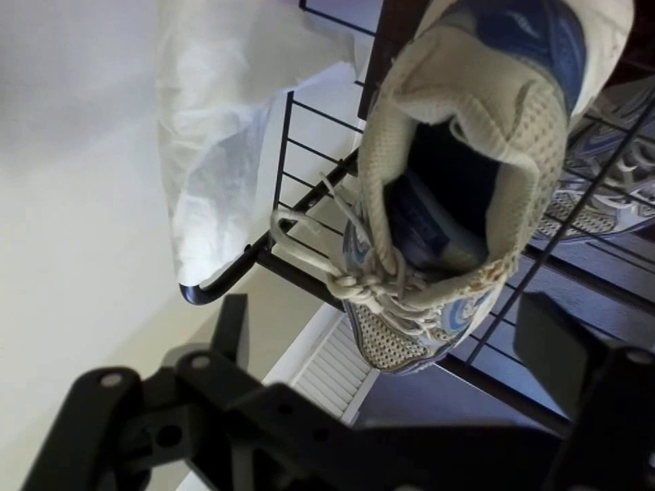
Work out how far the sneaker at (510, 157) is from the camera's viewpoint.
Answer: 17.7 cm
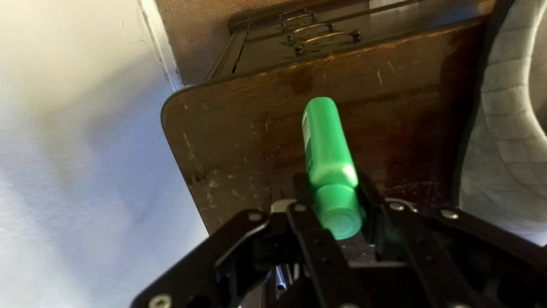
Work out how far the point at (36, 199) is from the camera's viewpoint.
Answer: 41.9 cm
